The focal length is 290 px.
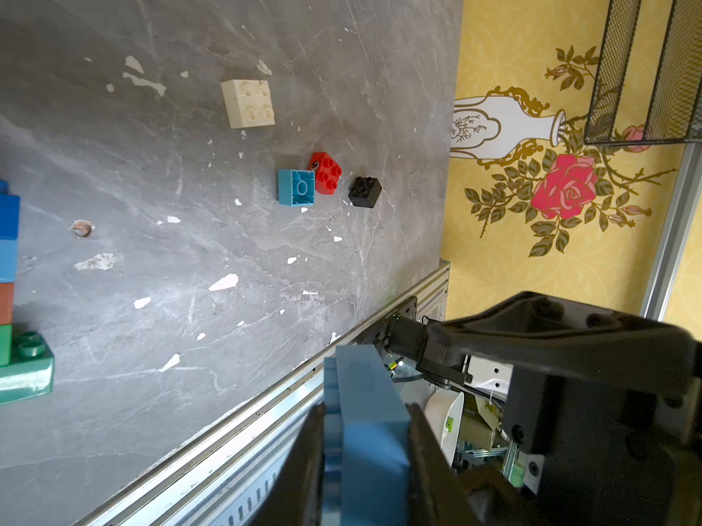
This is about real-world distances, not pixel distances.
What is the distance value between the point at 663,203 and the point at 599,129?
169mm

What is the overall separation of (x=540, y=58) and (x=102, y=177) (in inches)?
29.62

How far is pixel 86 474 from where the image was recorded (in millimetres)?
210

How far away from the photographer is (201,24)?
213 millimetres

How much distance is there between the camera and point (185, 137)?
21.9 centimetres

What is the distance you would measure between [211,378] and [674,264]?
2.435 feet

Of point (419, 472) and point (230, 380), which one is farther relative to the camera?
point (230, 380)

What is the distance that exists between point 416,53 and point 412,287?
392 millimetres

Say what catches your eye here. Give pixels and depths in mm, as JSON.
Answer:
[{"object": "long blue brick", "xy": [369, 433], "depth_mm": 77}]

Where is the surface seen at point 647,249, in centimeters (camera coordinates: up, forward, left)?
(2.5, 54.8, -57.1)

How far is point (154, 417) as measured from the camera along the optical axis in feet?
0.785

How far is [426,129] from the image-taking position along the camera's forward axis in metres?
0.538

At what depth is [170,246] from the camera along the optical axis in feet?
0.737

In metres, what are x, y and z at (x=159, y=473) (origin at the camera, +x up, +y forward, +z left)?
(-0.162, 0.250, 0.157)

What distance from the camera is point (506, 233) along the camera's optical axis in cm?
68.6

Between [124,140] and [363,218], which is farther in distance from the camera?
[363,218]

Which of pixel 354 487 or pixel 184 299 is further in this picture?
pixel 184 299

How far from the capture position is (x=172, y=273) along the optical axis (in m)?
0.229
